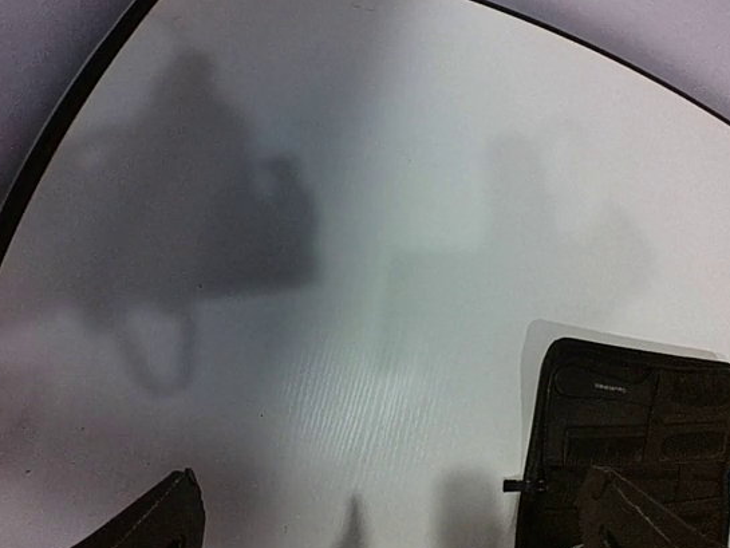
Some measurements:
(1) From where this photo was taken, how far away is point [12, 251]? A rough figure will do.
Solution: Approximately 0.27 metres
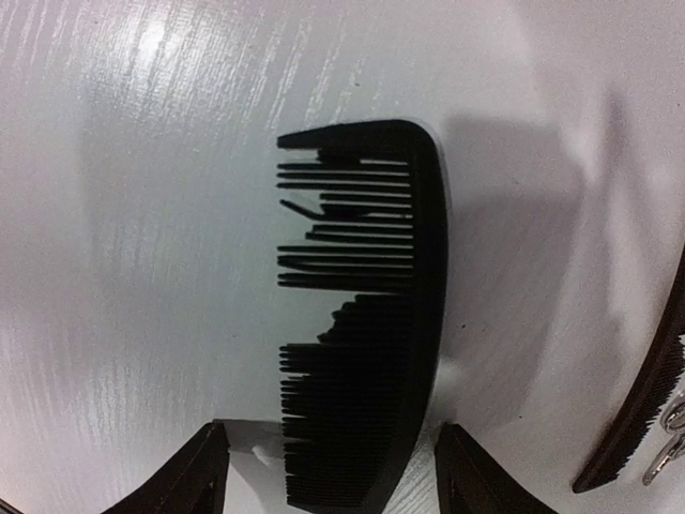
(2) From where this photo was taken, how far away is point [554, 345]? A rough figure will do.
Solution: Approximately 0.08 metres
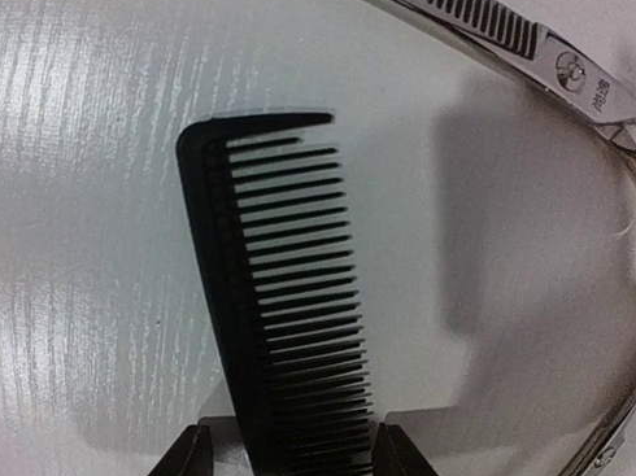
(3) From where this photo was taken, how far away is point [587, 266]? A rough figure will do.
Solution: Approximately 0.09 metres
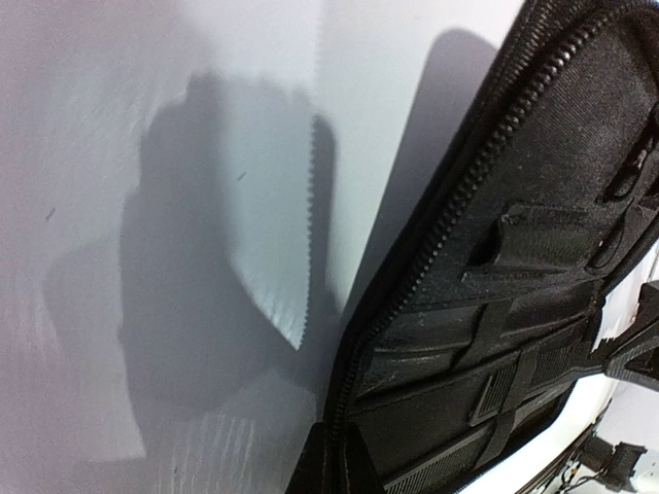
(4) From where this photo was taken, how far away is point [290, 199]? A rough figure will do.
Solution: Approximately 0.07 metres
